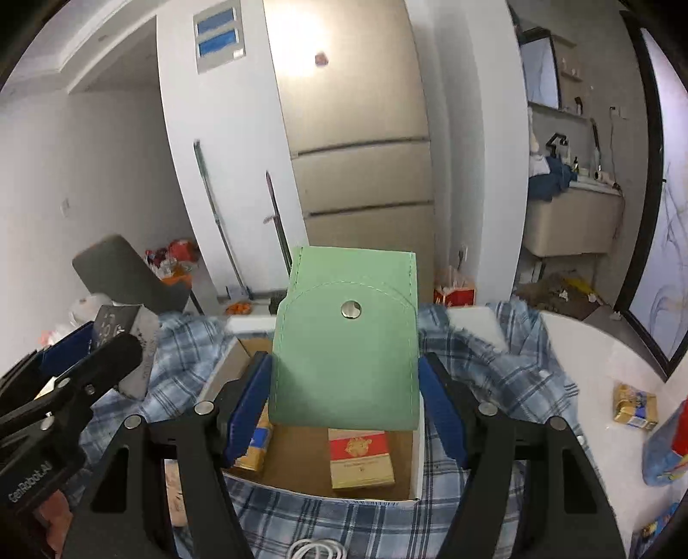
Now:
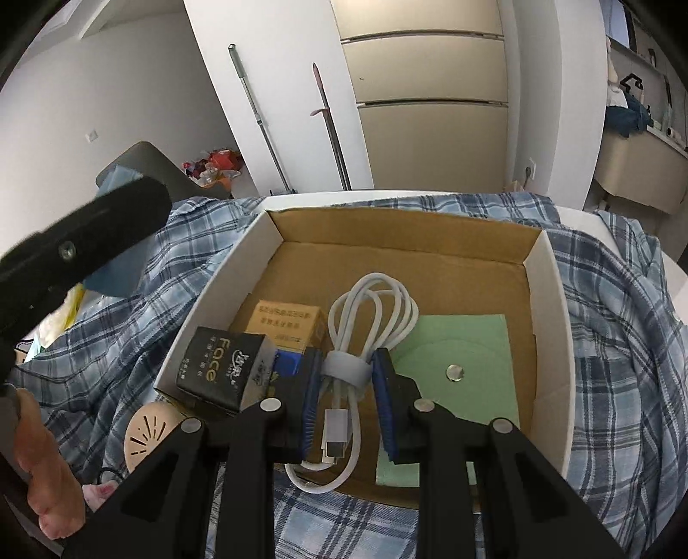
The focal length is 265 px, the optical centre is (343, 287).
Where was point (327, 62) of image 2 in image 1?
[278, 171]
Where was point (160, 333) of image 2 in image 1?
[169, 417]
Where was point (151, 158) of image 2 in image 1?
[122, 251]
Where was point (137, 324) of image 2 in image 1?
[145, 410]
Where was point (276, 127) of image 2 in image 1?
[232, 227]
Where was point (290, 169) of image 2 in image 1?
[244, 268]
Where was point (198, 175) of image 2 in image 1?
[158, 264]
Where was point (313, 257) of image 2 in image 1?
hidden
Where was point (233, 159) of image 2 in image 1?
[190, 250]
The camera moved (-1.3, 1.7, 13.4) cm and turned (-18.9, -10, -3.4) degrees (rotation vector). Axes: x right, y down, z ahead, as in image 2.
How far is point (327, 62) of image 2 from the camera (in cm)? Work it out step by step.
In image 1: (278, 171)
Lens distortion: too large to triangulate
Depth by eye ≈ 98.0 cm
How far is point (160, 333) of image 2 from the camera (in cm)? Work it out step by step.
In image 1: (169, 417)
Lens distortion: too large to triangulate
Depth by eye ≈ 20.1 cm
